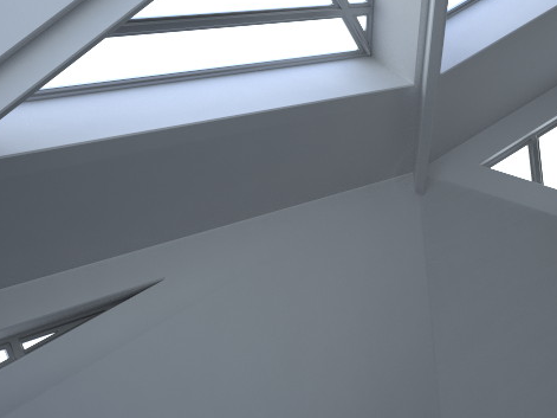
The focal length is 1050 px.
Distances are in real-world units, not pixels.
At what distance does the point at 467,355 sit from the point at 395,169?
3589 mm

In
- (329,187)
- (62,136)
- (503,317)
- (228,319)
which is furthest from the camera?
(503,317)

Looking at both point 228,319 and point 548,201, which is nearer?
point 228,319

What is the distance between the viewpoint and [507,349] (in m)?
18.6

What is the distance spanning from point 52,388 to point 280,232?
4818 millimetres

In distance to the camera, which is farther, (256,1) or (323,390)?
(323,390)

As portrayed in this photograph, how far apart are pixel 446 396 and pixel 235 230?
17.4ft

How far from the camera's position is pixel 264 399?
15.4 metres

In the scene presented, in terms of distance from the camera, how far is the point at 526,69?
62.3ft

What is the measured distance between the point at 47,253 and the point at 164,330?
195 cm

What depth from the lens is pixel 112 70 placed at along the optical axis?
46.4 ft

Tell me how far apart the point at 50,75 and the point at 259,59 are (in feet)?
17.2

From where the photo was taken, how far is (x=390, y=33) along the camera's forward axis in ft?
56.9

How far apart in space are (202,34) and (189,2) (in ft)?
2.05

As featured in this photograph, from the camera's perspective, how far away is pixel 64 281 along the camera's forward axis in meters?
13.8

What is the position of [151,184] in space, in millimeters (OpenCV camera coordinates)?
(-1645, -313, 14167)

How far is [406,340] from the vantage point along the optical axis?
59.3 feet

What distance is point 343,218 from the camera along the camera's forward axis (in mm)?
17575

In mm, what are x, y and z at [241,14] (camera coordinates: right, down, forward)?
(-492, -2718, 15229)

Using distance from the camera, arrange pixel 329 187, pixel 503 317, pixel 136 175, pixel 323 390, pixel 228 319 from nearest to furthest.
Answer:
1. pixel 136 175
2. pixel 228 319
3. pixel 323 390
4. pixel 329 187
5. pixel 503 317

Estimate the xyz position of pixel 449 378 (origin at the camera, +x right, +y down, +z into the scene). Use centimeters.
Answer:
(306, 303, 1849)

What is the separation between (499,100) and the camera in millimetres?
19191
